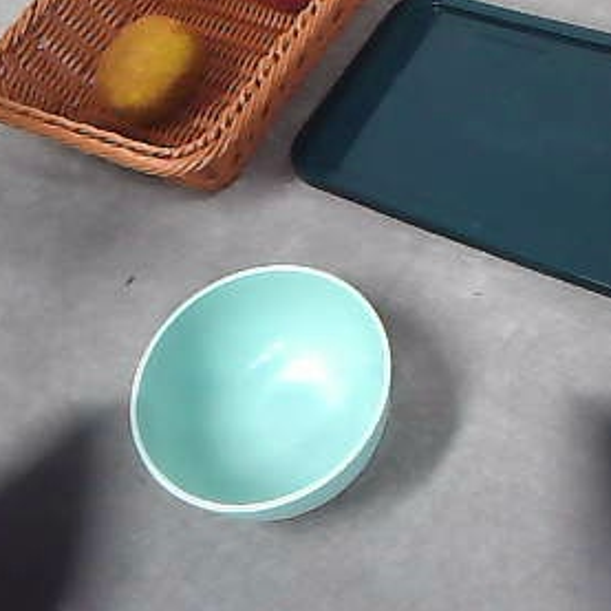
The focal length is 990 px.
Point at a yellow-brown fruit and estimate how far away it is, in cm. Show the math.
Position in the image: (153, 65)
Edge pixels: (114, 113), (184, 25)
Size in the image = √((184 - 114)² + (113 - 25)²) = 112 px
Actual size ≈ 7.0 cm
Distance = focal length × actual size / size in the image = 990 × 7.0 / 112 = 61.9 cm
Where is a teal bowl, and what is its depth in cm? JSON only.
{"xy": [263, 393], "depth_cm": 48.3}
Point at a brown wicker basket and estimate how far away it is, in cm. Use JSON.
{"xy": [65, 18], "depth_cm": 64.2}
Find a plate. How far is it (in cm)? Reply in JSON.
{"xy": [570, 151], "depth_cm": 54.5}
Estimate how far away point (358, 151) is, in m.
0.580
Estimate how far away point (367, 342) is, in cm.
45.3
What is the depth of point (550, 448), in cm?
44.9
